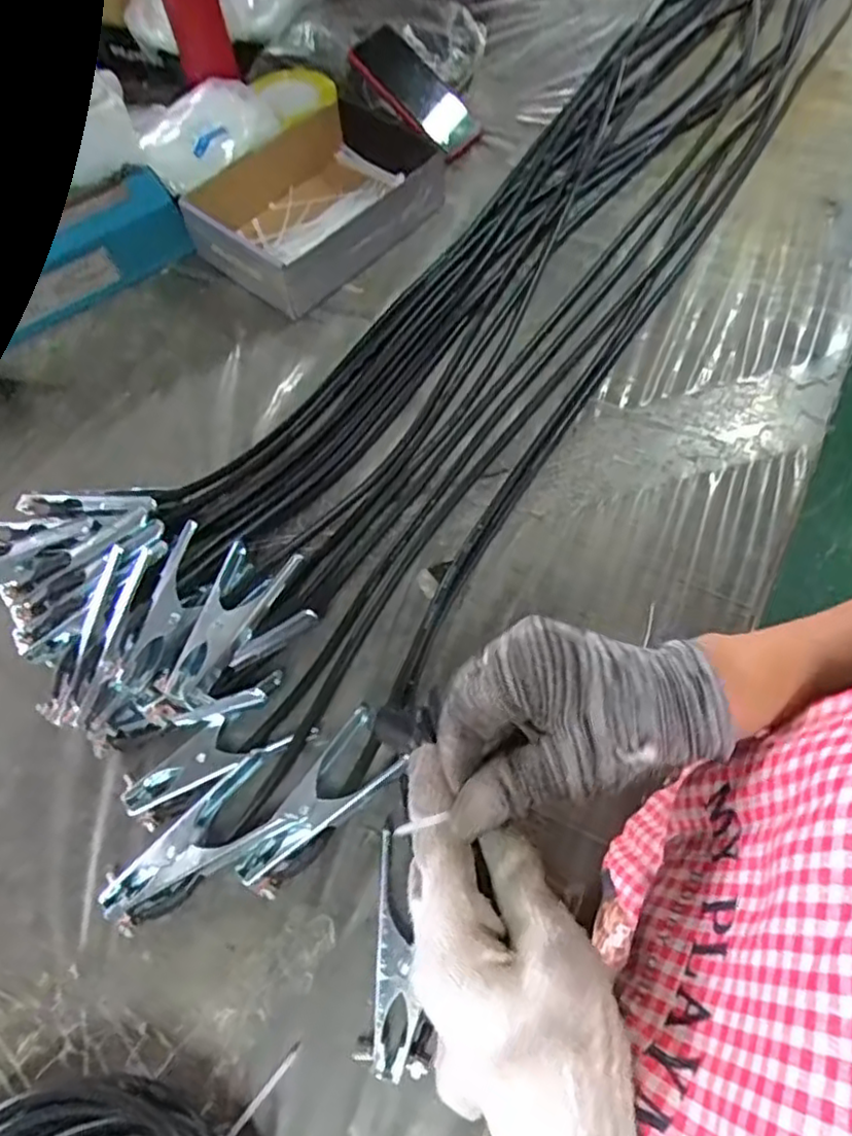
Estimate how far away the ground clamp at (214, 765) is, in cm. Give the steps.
Edge pixels: (142, 823), (290, 733)
Actual size ≈ 12.6 cm
Size in pixels = √((290 - 142)² + (823 - 733)²) = 173 px
Focal length ≈ 680 px
Depth = focal length × actual size / size in pixels = 680 × 12.6 / 173 = 49.5 cm
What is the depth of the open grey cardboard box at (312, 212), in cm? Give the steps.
Edge pixels: (230, 279), (430, 143)
Actual size ≈ 26.7 cm
Size in pixels = √((430 - 230)² + (279 - 143)²) = 242 px
Depth = focal length × actual size / size in pixels = 680 × 26.7 / 242 = 75.0 cm
